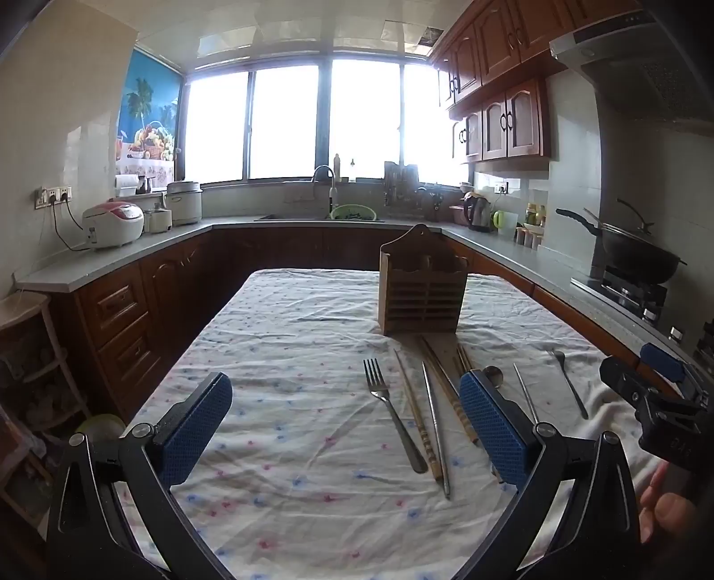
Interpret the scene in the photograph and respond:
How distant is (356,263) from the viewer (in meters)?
1.609

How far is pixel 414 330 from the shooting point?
463 mm

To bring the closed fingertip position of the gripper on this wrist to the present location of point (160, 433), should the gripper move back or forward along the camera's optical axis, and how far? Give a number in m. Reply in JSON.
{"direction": "back", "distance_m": 0.071}

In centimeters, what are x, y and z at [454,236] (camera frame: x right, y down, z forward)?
(58.1, -29.5, 134.5)

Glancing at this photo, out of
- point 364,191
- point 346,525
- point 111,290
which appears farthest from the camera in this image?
point 364,191

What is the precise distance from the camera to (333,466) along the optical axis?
0.218 metres

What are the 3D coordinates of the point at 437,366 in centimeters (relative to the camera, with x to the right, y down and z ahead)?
(13.4, 10.5, 37.1)

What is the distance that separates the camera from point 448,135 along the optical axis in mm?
1856

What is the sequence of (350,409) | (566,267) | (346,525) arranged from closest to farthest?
1. (346,525)
2. (350,409)
3. (566,267)

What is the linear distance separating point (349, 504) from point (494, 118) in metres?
1.785

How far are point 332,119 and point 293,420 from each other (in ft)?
7.558

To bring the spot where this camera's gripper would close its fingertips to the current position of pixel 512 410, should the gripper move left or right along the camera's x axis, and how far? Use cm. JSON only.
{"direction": "right", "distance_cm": 5.5}

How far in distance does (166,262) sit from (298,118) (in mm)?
1632

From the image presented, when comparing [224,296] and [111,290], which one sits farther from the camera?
[224,296]

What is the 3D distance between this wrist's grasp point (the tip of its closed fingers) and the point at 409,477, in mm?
164

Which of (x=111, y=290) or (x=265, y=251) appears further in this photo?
(x=265, y=251)

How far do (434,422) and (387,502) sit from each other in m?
0.114

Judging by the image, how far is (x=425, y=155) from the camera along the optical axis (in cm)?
204.2

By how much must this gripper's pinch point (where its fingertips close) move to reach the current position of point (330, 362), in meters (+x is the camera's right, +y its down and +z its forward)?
(-0.019, 0.064, 0.249)

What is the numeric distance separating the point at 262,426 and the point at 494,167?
2.072 metres

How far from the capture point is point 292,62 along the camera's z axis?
5.618 ft

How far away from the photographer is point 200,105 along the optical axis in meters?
1.826

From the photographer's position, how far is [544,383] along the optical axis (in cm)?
31.0

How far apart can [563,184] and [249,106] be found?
2.323 m

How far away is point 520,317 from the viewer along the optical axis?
51.5 cm

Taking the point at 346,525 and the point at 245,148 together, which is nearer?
the point at 346,525

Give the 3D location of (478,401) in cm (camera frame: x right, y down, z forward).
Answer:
(4.9, 4.0, 8.7)
